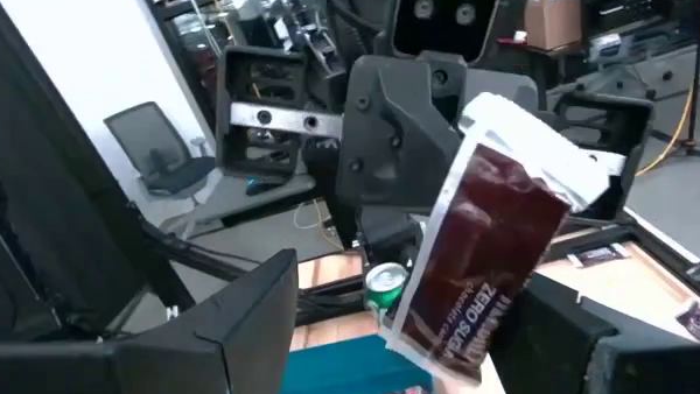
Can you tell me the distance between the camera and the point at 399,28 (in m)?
0.175

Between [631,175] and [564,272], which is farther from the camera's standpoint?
[564,272]

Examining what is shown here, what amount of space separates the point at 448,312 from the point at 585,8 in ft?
7.658

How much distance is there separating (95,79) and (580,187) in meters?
3.651

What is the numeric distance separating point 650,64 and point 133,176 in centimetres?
416.0

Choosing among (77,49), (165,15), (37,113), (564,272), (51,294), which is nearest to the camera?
(37,113)

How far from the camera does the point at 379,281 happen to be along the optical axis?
1.622ft

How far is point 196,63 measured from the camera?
129.94 inches

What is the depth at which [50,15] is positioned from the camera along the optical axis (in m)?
2.719

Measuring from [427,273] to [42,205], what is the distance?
2.583m

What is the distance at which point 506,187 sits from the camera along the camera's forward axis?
0.070 meters

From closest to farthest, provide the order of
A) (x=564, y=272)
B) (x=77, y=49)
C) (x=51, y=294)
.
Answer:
(x=564, y=272) < (x=51, y=294) < (x=77, y=49)

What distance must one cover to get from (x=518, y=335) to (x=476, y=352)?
1.0 centimetres

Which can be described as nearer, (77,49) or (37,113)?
(37,113)

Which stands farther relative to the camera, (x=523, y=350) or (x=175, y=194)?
(x=175, y=194)

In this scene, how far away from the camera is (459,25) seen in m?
0.172

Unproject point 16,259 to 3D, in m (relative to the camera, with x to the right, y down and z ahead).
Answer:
(-0.612, 0.115, 0.690)

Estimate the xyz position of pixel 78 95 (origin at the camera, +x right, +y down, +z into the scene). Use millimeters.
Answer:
(-2106, -792, 2918)

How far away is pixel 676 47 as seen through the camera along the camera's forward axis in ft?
8.978

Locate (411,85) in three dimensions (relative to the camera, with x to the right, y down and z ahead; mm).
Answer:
(23, -41, 140)

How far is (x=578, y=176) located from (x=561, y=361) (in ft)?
0.108

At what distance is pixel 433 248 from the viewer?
7.9 centimetres

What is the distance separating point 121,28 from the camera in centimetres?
295.0
